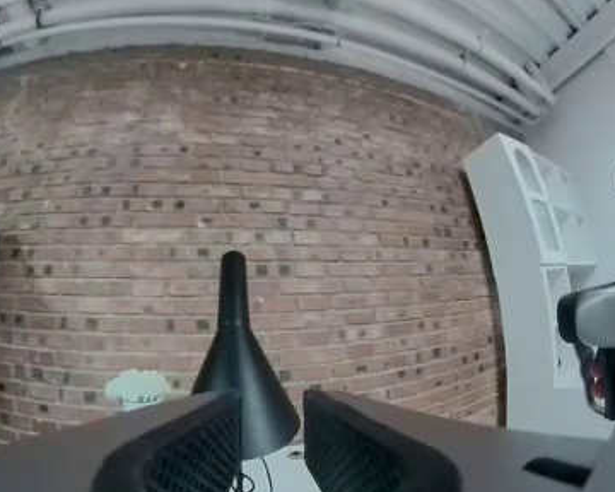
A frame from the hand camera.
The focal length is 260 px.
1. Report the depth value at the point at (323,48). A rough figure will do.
131 cm or so.
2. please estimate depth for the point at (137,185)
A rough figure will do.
The camera is 79 cm from the point at (137,185).
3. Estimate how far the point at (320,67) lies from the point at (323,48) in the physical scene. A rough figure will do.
Best guess: 13 cm.
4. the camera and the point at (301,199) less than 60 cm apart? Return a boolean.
false
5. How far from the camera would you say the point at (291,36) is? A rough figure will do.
Roughly 122 cm from the viewpoint.
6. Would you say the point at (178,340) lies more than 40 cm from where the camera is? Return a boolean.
true
